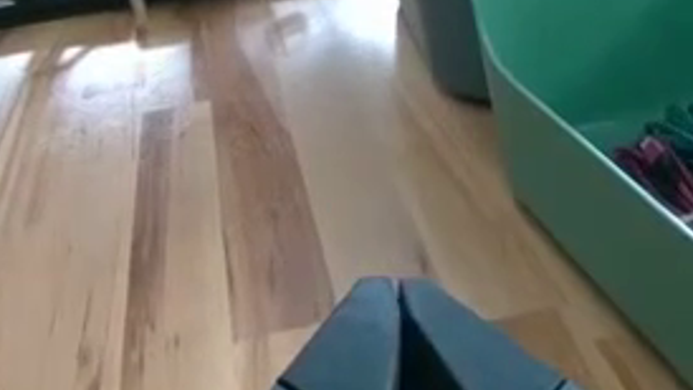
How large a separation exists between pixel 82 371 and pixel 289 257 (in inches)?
4.01

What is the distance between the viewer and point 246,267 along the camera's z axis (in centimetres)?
37.2

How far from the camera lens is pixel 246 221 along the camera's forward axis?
1.320 feet

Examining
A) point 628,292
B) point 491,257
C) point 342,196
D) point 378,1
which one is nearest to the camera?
point 628,292

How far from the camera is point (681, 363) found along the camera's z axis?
0.276 metres

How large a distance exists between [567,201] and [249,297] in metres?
0.137

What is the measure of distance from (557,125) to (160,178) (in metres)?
0.235

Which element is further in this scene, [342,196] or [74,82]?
[74,82]

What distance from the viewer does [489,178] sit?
0.411 meters

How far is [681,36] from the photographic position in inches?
16.42

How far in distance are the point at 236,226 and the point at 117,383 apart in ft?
0.346

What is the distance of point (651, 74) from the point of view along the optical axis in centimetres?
42.2

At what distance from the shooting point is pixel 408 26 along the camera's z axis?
1.855ft

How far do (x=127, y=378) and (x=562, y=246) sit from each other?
0.616 ft

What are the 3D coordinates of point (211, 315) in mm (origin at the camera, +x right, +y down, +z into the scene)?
(-57, 50, 346)

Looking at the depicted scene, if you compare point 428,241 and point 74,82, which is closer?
point 428,241

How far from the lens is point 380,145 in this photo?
0.451 meters

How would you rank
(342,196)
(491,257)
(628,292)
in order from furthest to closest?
(342,196), (491,257), (628,292)

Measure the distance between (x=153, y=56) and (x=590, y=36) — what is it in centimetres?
32.6

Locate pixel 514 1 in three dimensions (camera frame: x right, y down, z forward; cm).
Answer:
(7.8, -9.0, 38.0)

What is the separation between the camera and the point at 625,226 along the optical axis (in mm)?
273

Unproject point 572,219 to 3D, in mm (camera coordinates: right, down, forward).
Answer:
(87, 9, 319)

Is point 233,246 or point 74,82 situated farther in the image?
point 74,82
